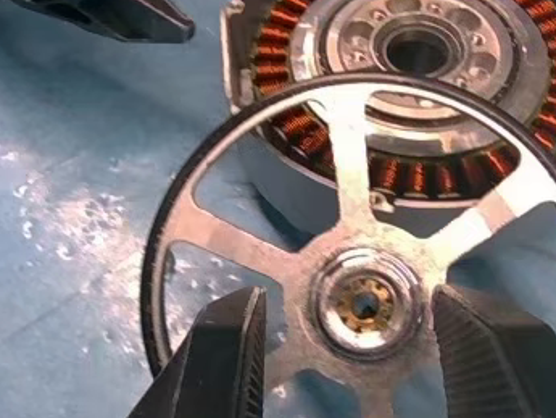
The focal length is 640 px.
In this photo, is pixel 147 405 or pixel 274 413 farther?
pixel 274 413

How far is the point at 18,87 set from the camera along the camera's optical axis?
0.601ft

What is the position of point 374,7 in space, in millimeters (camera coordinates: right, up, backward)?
(24, 50, -160)

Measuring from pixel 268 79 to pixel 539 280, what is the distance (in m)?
0.080

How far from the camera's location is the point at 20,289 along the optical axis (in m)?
0.152

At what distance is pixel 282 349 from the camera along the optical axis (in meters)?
0.105

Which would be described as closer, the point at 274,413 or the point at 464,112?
the point at 464,112

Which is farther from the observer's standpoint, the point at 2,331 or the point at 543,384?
the point at 2,331

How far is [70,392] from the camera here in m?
0.140

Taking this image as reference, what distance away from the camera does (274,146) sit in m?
0.140

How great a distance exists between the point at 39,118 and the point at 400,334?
12.4 cm

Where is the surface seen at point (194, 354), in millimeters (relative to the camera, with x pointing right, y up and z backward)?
(-10, -18, -77)

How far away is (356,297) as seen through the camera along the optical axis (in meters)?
0.102

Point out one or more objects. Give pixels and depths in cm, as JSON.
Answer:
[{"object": "spoked rotor", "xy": [373, 307], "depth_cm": 10.2}]

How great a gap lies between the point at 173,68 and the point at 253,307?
0.113m

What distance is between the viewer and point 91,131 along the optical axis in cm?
17.5

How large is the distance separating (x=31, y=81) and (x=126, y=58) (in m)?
0.028

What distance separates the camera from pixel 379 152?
0.137 m
